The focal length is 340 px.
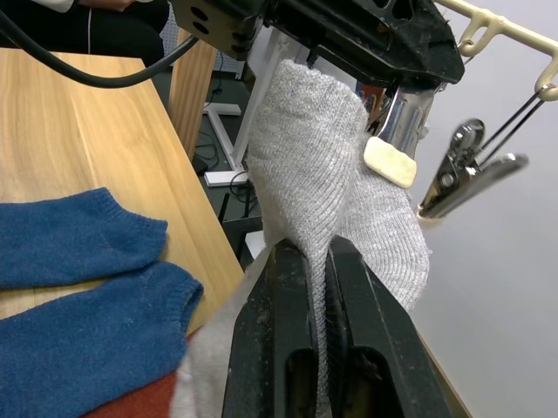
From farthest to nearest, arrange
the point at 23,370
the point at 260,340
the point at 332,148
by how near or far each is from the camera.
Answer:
the point at 23,370 > the point at 332,148 > the point at 260,340

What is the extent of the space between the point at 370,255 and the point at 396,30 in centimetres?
7.0

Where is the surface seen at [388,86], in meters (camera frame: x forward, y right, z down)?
(0.120, 0.039, -0.043)

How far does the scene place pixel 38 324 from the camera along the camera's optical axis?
0.726 ft

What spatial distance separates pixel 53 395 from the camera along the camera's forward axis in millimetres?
201

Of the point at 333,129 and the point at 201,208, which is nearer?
the point at 333,129

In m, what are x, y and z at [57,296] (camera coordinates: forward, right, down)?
(0.246, -0.162, 0.066)

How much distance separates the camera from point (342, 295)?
0.068 meters

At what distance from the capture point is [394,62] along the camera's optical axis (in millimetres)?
110

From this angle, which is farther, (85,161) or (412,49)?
(85,161)

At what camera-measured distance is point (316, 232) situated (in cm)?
8.1

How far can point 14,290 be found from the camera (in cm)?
23.8

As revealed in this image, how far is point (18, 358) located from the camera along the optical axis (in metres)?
0.205

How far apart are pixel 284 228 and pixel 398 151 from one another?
0.187ft

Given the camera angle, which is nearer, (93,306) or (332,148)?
(332,148)

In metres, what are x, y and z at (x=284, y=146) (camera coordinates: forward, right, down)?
(0.087, 0.001, -0.015)

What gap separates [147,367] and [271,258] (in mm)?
196

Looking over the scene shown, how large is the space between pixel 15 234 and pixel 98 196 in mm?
69

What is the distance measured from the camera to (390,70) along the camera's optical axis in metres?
0.113

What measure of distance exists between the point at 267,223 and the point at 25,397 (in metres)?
0.208

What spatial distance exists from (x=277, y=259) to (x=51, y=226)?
0.870ft

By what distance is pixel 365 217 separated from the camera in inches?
4.12

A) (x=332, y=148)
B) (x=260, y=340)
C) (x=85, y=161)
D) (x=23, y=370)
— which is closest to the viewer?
(x=260, y=340)
